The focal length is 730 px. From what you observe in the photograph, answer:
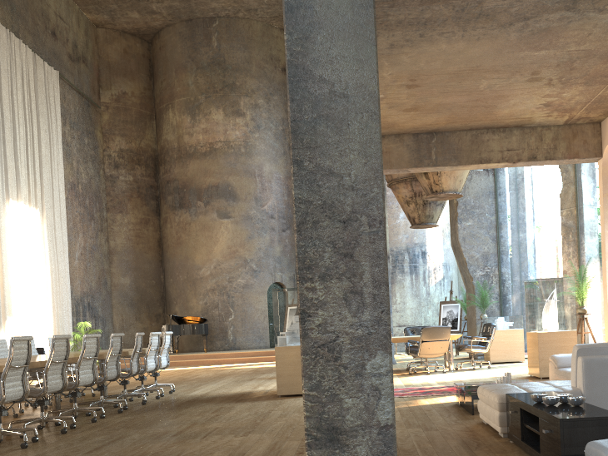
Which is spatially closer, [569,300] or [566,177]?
[566,177]

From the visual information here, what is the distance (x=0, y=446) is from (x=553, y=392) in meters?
5.01

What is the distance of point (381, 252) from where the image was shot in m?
3.57

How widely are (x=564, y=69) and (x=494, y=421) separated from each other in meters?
4.83

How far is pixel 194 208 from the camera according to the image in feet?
83.6

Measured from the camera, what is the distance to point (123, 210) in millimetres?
26058

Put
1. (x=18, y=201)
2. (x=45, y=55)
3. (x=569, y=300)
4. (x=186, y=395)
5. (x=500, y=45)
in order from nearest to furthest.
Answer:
(x=500, y=45) → (x=186, y=395) → (x=18, y=201) → (x=45, y=55) → (x=569, y=300)

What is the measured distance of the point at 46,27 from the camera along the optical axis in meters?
22.2

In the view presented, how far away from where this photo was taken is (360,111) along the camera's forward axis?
3667 mm

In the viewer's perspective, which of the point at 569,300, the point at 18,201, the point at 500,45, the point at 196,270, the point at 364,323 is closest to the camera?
the point at 364,323

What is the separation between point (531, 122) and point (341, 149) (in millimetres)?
8212

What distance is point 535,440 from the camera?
16.5 feet

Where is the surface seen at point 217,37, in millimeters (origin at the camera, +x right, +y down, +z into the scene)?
(-2861, -6278, 26040)

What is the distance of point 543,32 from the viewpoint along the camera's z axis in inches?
305

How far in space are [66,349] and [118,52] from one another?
20.7 metres

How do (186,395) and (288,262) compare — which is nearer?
(186,395)

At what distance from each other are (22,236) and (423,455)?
15761 millimetres

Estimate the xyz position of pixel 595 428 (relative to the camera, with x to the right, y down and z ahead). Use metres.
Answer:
(1.67, 1.14, 4.01)

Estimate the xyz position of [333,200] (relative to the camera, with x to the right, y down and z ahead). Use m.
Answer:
(0.15, -0.13, 3.62)

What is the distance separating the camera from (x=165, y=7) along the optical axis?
2528cm

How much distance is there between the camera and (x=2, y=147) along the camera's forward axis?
59.7ft

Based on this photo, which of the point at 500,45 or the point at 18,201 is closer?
the point at 500,45

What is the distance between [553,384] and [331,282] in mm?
3403
